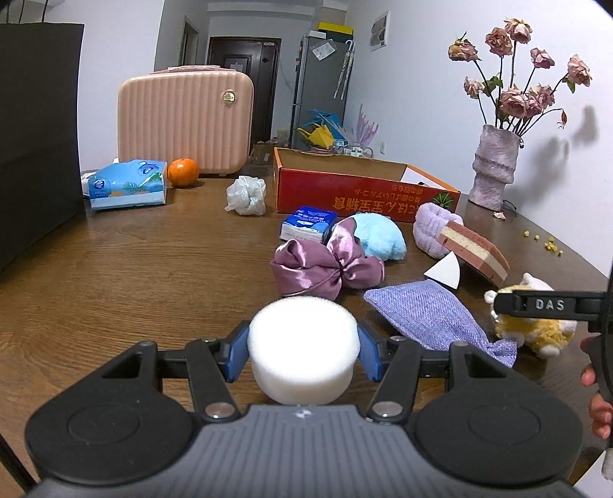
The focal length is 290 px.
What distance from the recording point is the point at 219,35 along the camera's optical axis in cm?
353.4

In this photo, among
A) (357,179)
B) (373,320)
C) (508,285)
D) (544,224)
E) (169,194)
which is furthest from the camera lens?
(544,224)

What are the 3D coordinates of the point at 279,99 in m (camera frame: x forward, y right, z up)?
(4.319, -0.443, 2.493)

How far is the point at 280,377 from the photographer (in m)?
0.11

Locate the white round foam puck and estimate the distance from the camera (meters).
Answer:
(302, 346), 0.117 meters

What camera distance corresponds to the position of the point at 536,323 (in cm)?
17.9

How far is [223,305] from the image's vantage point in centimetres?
23.7

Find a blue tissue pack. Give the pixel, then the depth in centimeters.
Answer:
(127, 185), 37.9 centimeters

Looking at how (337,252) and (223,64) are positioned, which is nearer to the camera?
(337,252)

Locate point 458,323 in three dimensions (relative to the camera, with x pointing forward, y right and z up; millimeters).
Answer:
(188, 114, -55)

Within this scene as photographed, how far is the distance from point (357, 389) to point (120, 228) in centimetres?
35.7

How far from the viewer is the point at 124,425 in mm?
44

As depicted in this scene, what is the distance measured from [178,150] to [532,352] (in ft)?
2.23

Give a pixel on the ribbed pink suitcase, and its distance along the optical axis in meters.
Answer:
(185, 120), 0.516 meters

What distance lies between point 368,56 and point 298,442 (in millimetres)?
2859

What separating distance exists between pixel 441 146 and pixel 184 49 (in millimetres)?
3572

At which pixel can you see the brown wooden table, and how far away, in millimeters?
(114, 268), 258 millimeters

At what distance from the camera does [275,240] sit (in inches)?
14.11

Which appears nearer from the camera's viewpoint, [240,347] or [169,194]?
[240,347]

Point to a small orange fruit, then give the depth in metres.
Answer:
(183, 172), 0.497 metres

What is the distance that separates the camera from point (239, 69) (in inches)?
155.30

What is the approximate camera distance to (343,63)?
264.8 centimetres

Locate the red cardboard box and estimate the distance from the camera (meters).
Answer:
(355, 195), 0.439 meters
